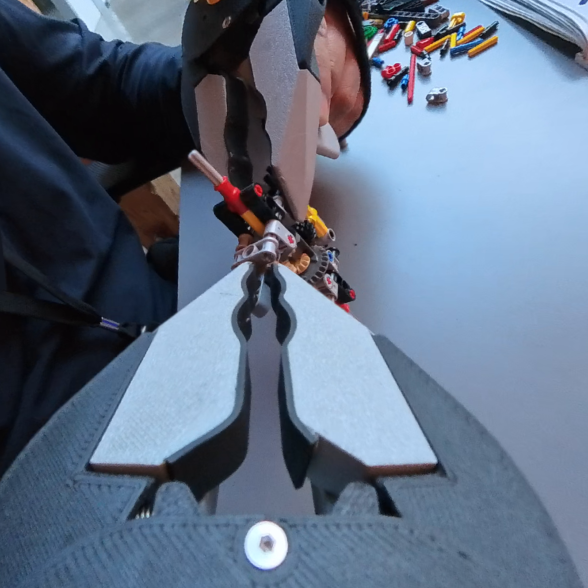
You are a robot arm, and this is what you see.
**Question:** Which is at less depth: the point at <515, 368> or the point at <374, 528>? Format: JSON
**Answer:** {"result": "point at <374, 528>"}

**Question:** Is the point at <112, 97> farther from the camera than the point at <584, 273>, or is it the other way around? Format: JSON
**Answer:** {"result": "point at <112, 97>"}

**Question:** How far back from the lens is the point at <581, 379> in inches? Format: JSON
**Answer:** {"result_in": 7}

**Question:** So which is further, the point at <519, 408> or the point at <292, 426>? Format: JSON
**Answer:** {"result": "point at <519, 408>"}

